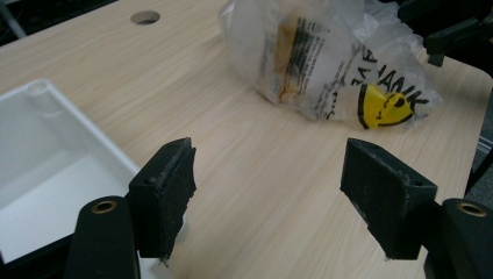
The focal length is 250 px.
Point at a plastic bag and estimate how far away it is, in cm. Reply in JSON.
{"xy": [322, 55], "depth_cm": 27.2}
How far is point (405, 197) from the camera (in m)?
0.069
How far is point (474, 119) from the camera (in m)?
0.330
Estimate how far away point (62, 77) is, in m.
0.337
